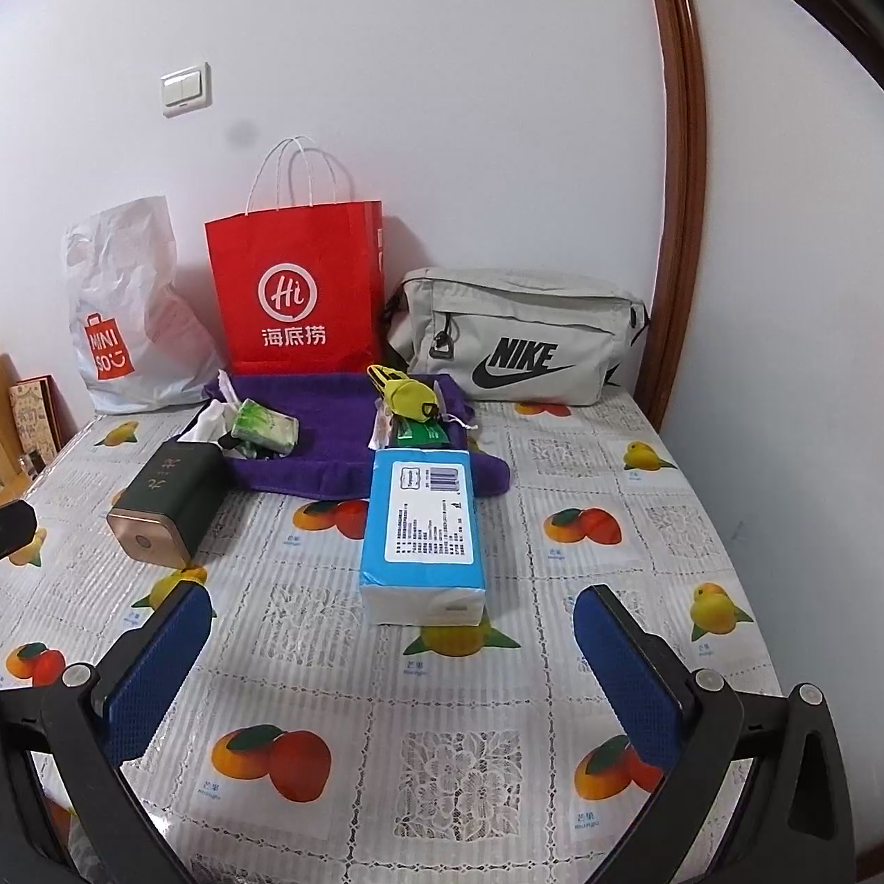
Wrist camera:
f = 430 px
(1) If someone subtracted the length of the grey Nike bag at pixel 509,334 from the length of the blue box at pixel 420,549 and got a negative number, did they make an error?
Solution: no
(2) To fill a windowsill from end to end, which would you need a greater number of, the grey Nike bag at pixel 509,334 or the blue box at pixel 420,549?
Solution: the blue box
